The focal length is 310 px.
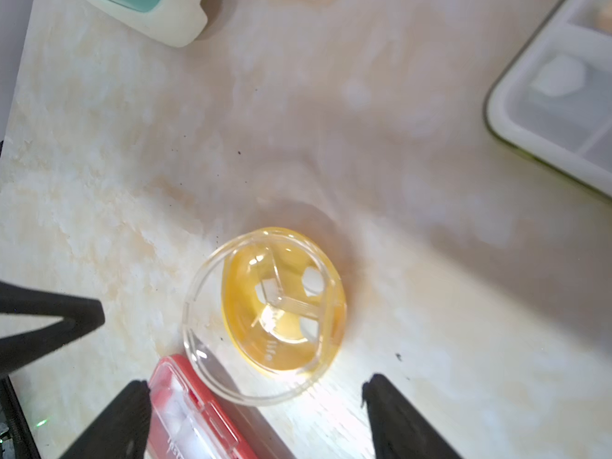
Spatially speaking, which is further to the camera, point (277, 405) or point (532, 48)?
point (277, 405)

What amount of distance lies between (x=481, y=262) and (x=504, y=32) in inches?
3.54

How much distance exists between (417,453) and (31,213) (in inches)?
18.32

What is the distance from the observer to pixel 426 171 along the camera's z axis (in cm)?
15.4

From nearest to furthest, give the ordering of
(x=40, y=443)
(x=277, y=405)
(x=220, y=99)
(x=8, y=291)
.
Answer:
(x=8, y=291) < (x=277, y=405) < (x=220, y=99) < (x=40, y=443)

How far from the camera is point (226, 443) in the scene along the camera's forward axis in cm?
17.7

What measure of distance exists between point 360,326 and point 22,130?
490 millimetres

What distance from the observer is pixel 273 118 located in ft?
0.624

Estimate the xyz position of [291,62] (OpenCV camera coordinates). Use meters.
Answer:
(-0.010, -0.094, 0.185)

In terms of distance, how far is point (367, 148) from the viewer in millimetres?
165

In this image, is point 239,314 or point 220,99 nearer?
point 239,314

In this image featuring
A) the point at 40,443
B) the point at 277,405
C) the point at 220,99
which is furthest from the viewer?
the point at 40,443

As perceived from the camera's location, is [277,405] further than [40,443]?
No

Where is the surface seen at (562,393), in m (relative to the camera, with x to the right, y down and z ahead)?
(0.094, 0.057, 0.133)

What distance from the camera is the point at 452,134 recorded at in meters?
0.149

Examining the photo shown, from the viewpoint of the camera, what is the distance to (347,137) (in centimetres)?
17.0

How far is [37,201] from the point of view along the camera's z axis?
13.35 inches

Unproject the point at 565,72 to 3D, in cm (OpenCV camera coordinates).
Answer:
(9.7, -5.6, 13.3)

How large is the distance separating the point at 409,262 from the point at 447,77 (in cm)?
8.0

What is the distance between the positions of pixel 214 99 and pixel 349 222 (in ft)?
0.419

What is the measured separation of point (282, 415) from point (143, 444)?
0.111 meters

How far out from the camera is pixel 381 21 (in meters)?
0.163

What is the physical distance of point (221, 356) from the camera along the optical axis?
0.668 ft
